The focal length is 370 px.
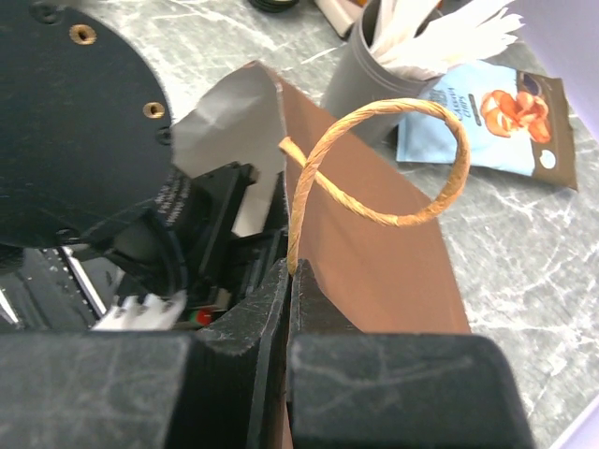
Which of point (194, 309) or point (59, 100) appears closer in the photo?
point (59, 100)

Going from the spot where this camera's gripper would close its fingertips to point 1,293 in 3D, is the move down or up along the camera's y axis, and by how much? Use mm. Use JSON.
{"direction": "down", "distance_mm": 54}

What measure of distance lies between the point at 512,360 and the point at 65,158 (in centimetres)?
54.6

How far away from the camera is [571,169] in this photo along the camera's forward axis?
527mm

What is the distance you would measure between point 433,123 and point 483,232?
0.544 ft

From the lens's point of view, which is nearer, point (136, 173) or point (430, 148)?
point (136, 173)

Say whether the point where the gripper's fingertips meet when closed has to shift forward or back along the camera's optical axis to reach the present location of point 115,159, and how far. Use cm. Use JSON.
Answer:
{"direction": "back", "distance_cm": 5.6}

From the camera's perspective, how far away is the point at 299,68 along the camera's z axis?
507mm

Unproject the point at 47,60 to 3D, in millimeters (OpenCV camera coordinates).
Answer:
(-57, -36, 80)

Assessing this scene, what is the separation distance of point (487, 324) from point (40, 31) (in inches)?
20.81

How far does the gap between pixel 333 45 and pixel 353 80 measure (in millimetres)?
173

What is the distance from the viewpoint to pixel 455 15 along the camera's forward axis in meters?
0.316

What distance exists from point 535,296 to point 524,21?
44.7 cm

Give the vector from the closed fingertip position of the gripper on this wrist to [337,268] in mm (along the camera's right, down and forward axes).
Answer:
(18, 1, 8)

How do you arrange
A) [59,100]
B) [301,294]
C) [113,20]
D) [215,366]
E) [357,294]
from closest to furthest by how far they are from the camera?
[215,366]
[59,100]
[301,294]
[357,294]
[113,20]

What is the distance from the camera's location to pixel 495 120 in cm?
51.8

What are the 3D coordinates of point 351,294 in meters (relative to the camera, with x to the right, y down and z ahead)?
(0.019, 0.031, 0.157)

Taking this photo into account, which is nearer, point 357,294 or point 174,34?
point 357,294

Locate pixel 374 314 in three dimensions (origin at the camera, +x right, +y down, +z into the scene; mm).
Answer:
(30, 41, 163)

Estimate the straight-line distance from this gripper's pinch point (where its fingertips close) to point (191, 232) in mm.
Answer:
61

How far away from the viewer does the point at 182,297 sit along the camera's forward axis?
6.68 inches

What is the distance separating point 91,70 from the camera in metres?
0.086

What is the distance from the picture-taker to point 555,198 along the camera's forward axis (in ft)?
1.800

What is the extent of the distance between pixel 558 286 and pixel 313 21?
518 mm

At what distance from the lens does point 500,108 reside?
529mm

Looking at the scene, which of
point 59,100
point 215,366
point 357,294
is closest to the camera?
point 215,366

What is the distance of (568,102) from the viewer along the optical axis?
0.601 meters
